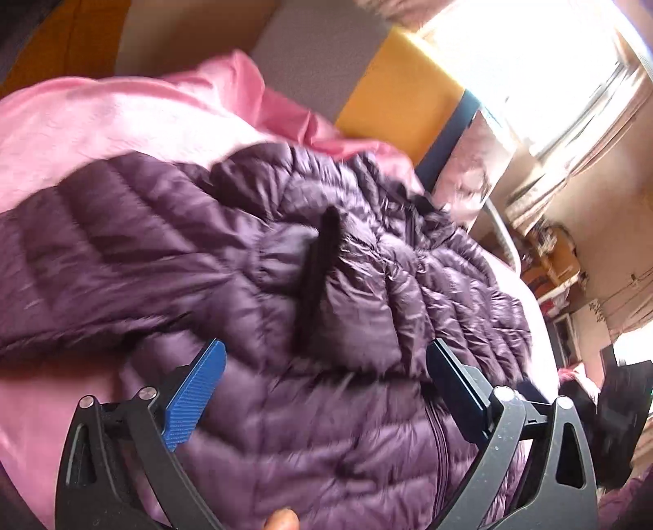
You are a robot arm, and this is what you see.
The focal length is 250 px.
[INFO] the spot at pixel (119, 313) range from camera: 99 millimeters.
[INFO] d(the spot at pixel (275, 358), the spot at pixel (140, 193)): 144 millimeters.
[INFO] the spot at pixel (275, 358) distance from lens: 135 millimeters.
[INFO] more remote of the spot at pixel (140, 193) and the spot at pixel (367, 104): The spot at pixel (367, 104).
